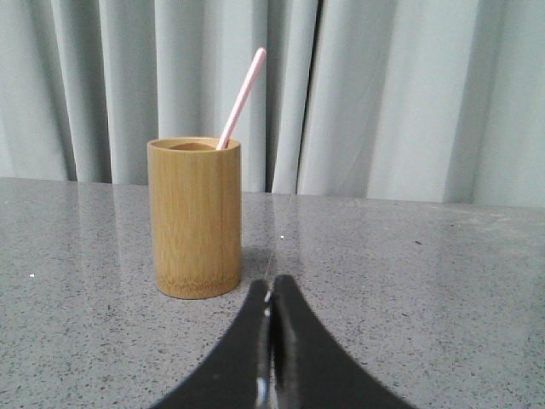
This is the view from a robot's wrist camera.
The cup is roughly 2.9 in across.
